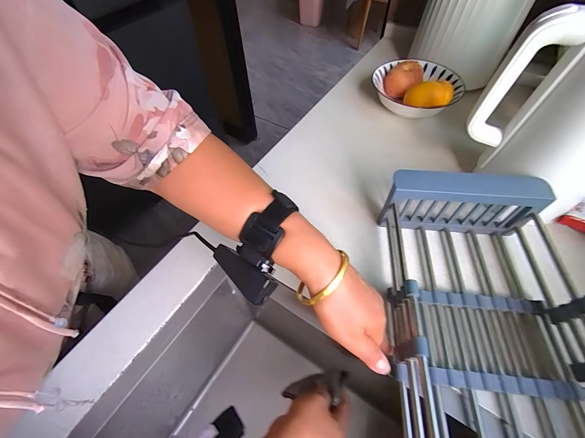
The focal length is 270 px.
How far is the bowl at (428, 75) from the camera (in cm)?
56.1
